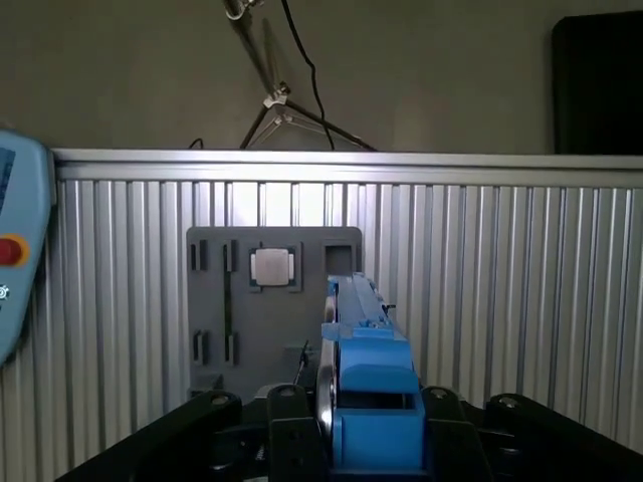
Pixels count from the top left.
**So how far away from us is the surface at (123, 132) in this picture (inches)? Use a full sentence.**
In camera coordinates, the surface at (123, 132) has a depth of 49.1 inches.

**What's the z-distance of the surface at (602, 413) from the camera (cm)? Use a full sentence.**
From the viewpoint of this photo, the surface at (602, 413) is 48.2 centimetres away.

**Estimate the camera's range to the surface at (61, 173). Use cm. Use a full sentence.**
The surface at (61, 173) lies at roughly 46.4 centimetres from the camera.

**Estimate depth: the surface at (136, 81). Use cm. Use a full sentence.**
The distance between the lens and the surface at (136, 81) is 124.0 centimetres.

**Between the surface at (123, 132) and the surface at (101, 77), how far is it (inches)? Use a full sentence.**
The 3D distance between the surface at (101, 77) and the surface at (123, 132) comes to 7.3 inches.

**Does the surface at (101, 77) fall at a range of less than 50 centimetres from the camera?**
no

